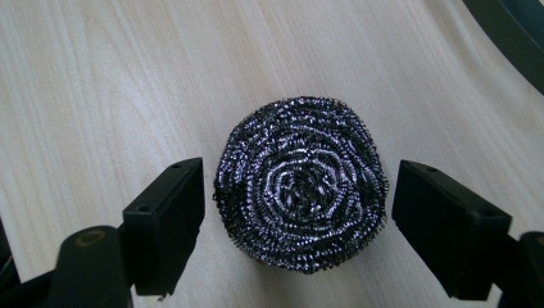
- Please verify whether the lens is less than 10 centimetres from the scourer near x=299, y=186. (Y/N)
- Y.
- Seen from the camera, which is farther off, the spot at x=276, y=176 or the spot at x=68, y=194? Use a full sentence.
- Between the spot at x=276, y=176 and the spot at x=68, y=194, the more distant from the lens is the spot at x=68, y=194.
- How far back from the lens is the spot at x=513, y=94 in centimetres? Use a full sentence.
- The spot at x=513, y=94 appears at a camera distance of 12.3 centimetres.
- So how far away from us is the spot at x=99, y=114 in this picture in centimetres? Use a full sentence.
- The z-distance from the camera to the spot at x=99, y=114 is 13.0 centimetres.
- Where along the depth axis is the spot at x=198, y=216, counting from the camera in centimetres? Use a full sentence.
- The estimated depth of the spot at x=198, y=216 from the camera is 9.0 centimetres.
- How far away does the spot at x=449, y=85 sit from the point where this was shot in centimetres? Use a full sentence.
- From the viewpoint of this photo, the spot at x=449, y=85 is 12.4 centimetres away.
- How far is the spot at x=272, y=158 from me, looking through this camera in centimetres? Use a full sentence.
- In this image, the depth of the spot at x=272, y=158 is roughly 8.6 centimetres.
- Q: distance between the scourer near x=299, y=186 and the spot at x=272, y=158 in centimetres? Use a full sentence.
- A string stretched from the scourer near x=299, y=186 to the spot at x=272, y=158 would measure 1.2 centimetres.
